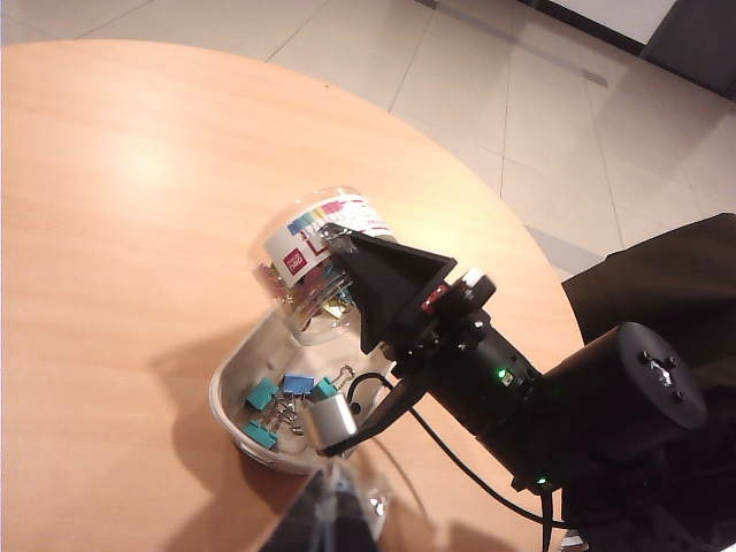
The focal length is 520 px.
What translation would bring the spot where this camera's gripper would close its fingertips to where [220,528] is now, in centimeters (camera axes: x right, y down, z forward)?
(-9.7, 13.1, 25.9)

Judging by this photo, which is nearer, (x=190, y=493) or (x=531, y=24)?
(x=190, y=493)

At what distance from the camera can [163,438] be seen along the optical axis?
14.96 inches

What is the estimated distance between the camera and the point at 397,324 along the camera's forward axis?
28.4cm

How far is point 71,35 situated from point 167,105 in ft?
5.708

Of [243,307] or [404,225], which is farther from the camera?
[404,225]

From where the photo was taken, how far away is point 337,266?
1.044ft

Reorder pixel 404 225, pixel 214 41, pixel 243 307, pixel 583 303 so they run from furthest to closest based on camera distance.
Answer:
pixel 214 41
pixel 583 303
pixel 404 225
pixel 243 307

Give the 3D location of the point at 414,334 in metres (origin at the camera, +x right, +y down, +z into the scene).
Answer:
(0.020, 0.030, 0.280)

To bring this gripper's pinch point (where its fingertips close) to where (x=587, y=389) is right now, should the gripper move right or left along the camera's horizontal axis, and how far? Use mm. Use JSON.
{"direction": "right", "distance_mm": 116}

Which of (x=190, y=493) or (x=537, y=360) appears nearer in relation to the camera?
(x=190, y=493)

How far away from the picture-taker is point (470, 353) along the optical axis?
0.962ft

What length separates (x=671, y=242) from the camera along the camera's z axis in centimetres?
82.4

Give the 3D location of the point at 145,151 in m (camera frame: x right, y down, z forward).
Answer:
(-0.256, -0.139, 0.577)

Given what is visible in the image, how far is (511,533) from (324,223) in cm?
29.4

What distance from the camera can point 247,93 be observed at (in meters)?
0.727

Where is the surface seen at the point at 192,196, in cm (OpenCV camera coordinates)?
(-19.7, -8.7, 55.6)

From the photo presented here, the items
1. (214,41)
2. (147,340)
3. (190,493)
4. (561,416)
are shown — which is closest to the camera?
(561,416)

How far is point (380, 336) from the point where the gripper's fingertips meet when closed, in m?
0.205

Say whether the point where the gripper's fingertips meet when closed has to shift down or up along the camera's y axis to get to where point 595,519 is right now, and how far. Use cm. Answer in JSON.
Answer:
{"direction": "down", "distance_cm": 10.1}

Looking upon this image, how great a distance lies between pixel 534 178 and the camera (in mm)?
2411

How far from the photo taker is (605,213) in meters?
2.406

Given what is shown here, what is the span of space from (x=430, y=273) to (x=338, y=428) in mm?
103

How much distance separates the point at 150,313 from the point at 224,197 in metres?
0.175

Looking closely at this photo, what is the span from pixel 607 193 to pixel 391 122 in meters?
2.058

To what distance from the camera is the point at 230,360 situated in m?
0.379

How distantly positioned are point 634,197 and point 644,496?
2.628m
